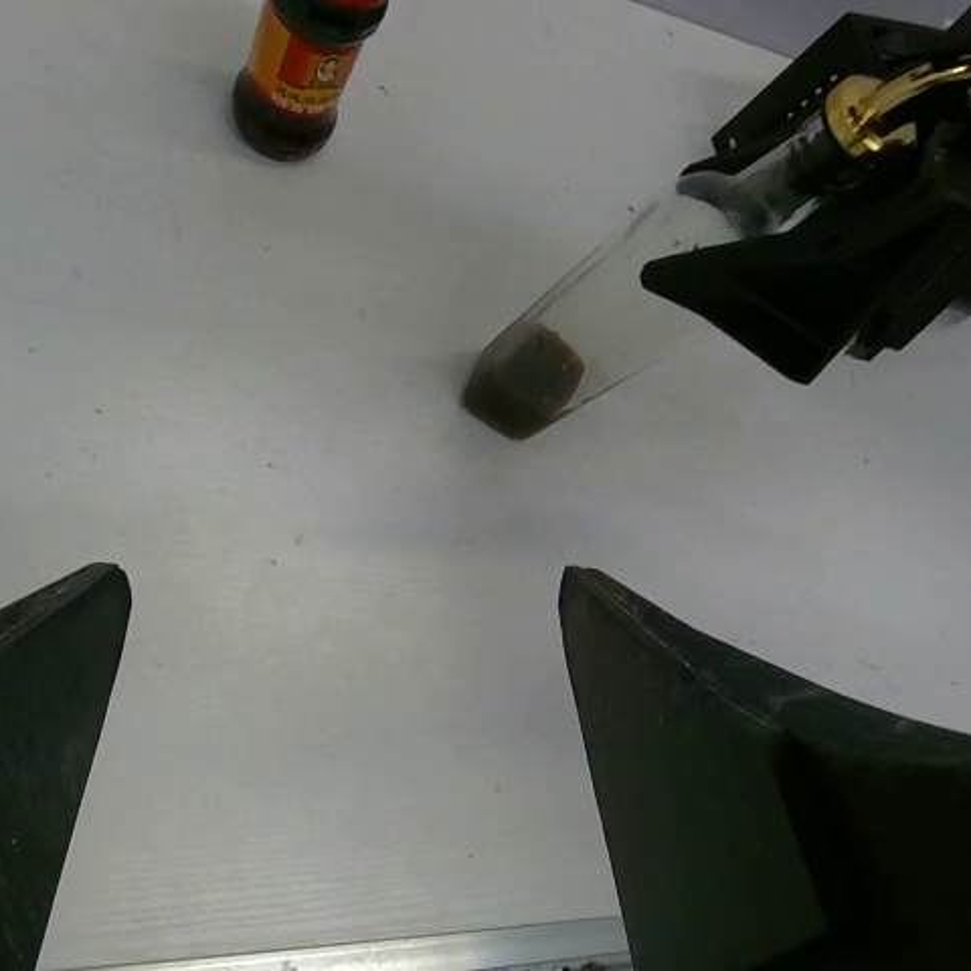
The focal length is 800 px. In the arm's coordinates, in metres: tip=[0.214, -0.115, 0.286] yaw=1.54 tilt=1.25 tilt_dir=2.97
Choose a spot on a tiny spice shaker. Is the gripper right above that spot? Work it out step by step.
Tiny spice shaker: at (292, 81)
Going straight down, the gripper lands at: (154, 699)
Error right in the image ≈ 0.036 m
Error up in the image ≈ 0.330 m
Image right, in the arm's axes = (cos(yaw), sin(yaw)) = (cos(1.54), sin(1.54)) = (0.031, 1.000)
Image up, in the arm's axes = (-sin(yaw), cos(yaw)) = (-1.000, 0.031)
Move = error right × image right + error up × image up = 0.036 × (0.031, 1.000) + 0.330 × (-1.000, 0.031) = (-0.329, 0.046) m
Goal = tip + move = (0.214, -0.115) + (-0.329, 0.046) = (-0.115, -0.069) m
Length of the move = √((-0.329)² + 0.046²) = 0.332 m
Lined up (within 0.02 m)? 0.332 ≥ 0.02, so no
